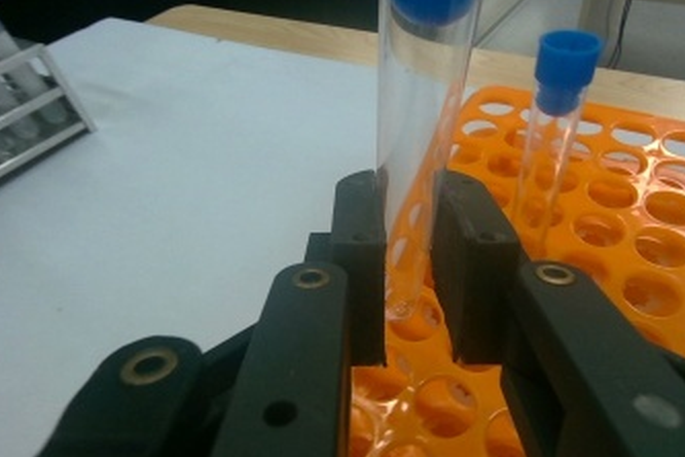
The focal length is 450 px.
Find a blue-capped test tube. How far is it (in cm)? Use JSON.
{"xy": [568, 48], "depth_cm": 12.2}
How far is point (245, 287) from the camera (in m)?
0.23
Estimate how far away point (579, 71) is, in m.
0.12
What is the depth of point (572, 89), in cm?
12.2
